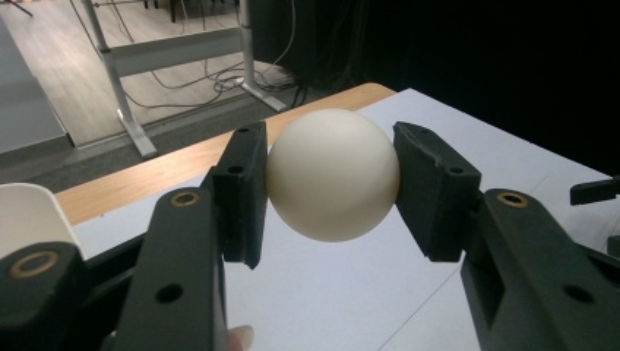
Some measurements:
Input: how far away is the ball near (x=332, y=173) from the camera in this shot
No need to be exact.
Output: Depth: 10 centimeters.
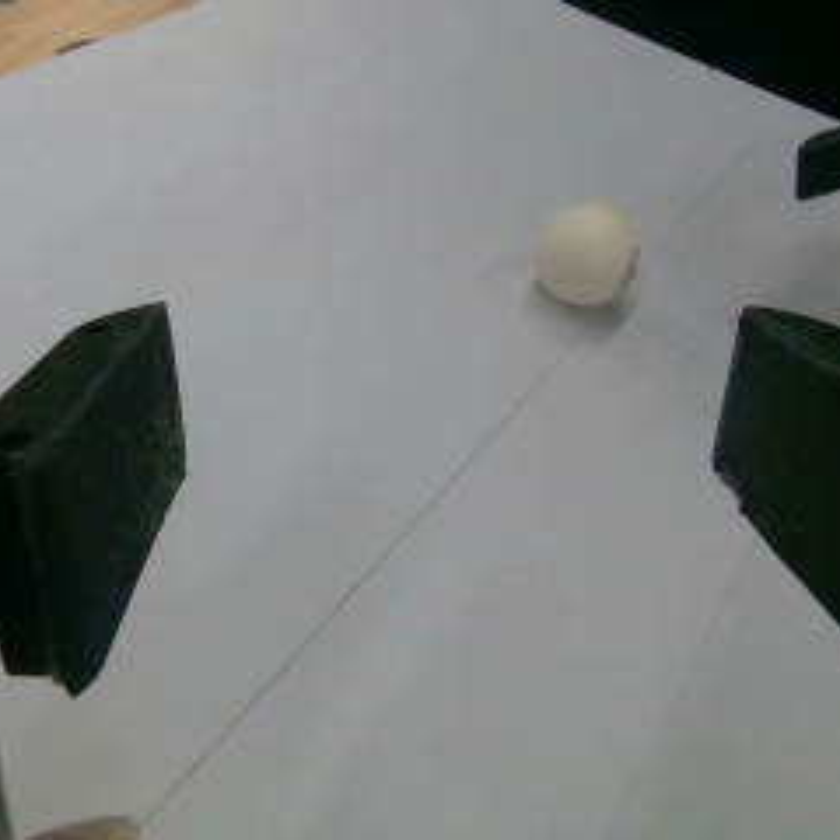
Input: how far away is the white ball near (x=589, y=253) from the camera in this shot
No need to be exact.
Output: Depth: 29 centimeters.
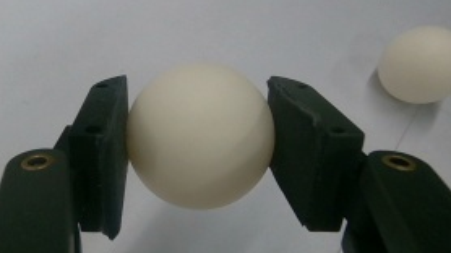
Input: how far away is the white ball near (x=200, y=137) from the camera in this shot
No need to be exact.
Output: Depth: 9 centimeters.
